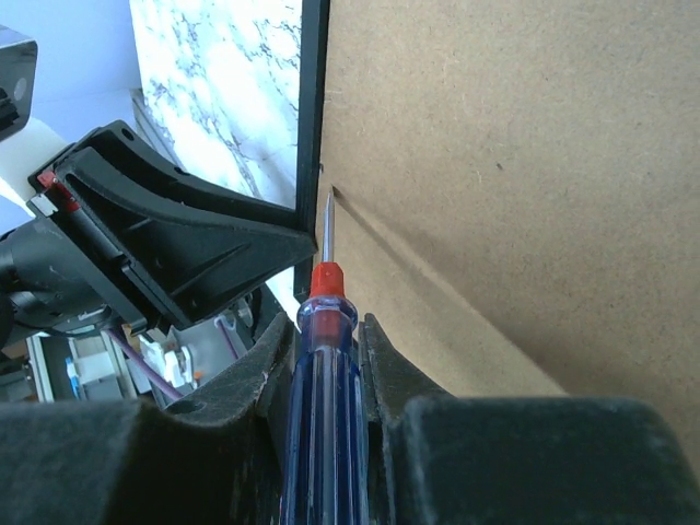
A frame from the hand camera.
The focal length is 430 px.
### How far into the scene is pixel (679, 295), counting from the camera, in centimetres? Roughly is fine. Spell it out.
ten centimetres

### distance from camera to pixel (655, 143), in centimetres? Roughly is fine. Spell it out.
nine centimetres

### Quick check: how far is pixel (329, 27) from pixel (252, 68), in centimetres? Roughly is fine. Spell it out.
eleven centimetres

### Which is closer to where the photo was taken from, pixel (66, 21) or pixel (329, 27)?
pixel (329, 27)

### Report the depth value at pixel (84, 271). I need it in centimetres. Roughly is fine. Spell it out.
twenty centimetres

